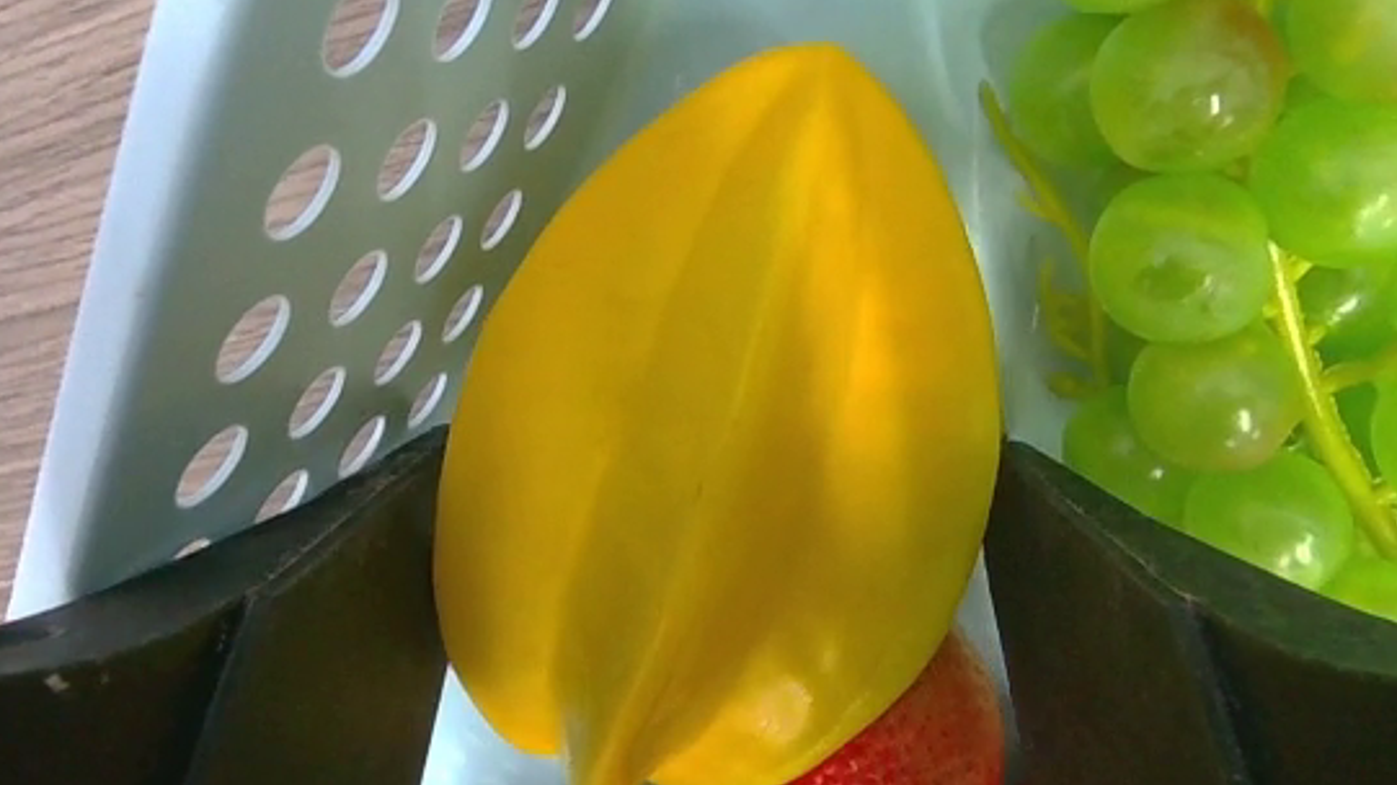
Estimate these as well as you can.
Input: Between the basket at x=406, y=71 and the lemon at x=732, y=435, how far is it in millimetres? Roughly is fine.
Output: Approx. 44 millimeters
Input: the lemon how wide
(Unit: millimetres) Roughly is fine.
Output: Approx. 74 millimeters
Input: How far off is the lemon from whoever took this picture in millimetres? Roughly is fine.
Output: Approx. 96 millimeters
